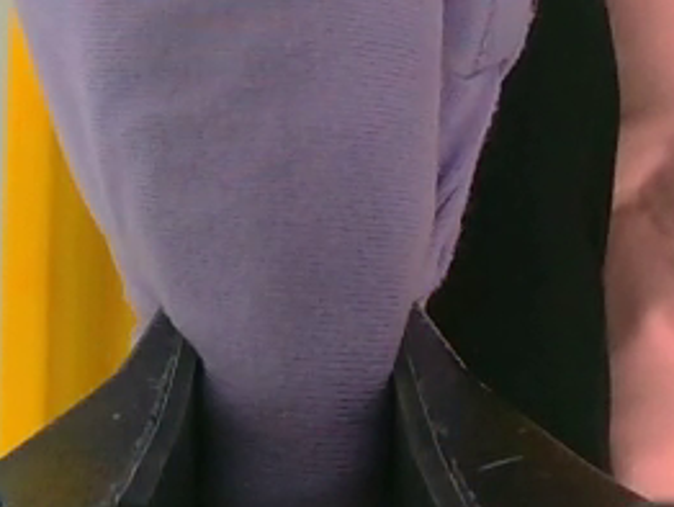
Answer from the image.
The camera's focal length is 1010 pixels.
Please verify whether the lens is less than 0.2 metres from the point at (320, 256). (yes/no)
yes
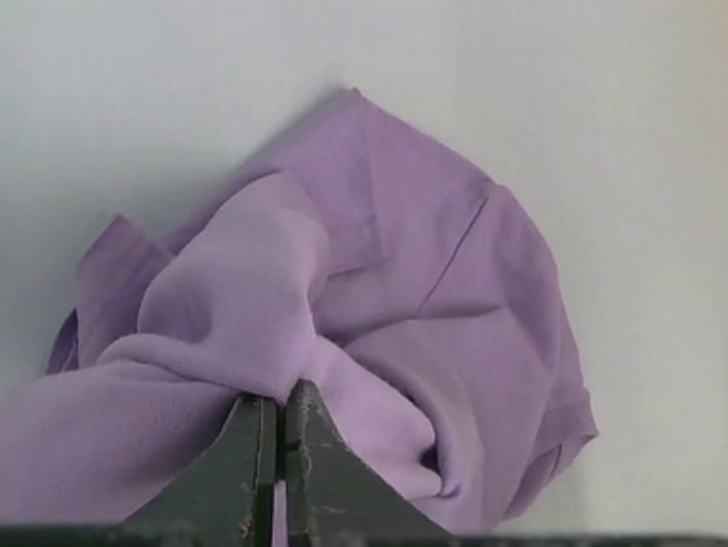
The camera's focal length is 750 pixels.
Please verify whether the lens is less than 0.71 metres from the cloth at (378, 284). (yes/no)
yes
